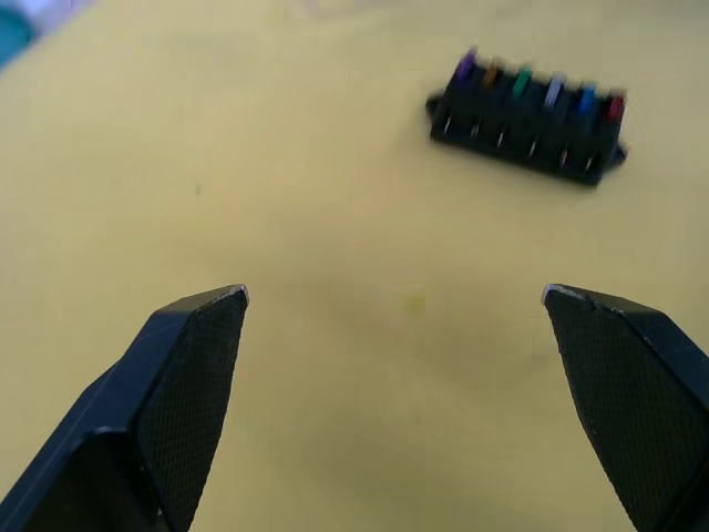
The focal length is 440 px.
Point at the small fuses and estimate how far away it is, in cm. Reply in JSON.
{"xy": [537, 89], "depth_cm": 22.5}
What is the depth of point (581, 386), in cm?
8.4
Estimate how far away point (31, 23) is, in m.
0.340
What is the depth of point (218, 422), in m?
0.082
